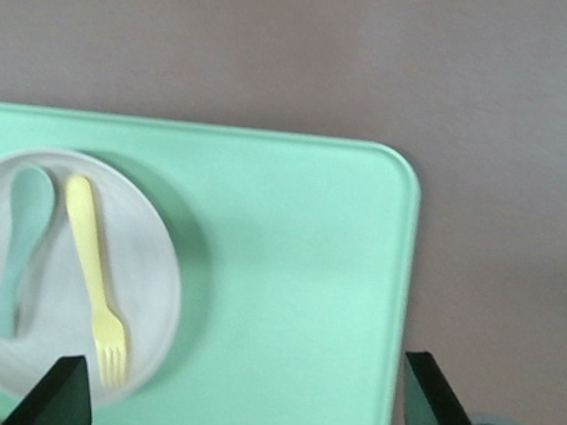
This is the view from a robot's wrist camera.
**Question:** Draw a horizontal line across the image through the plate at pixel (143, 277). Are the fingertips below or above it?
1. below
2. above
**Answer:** 1

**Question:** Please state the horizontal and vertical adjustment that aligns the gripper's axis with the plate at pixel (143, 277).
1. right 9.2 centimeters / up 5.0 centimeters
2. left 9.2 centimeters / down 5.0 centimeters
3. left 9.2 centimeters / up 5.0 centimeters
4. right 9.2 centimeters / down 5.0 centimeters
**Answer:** 2

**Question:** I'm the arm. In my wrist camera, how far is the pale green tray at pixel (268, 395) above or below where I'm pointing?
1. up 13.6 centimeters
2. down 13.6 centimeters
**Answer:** 2

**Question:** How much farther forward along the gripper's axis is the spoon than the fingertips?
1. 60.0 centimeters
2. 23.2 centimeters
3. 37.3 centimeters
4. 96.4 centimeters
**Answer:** 2

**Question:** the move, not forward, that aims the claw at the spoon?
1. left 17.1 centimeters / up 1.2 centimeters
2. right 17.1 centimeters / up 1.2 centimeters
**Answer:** 1

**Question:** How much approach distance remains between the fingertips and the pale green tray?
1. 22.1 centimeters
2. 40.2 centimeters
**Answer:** 1

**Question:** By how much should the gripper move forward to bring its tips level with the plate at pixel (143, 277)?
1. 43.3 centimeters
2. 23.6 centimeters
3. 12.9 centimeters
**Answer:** 2

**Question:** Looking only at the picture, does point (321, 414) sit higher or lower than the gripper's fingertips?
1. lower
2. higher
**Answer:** 1

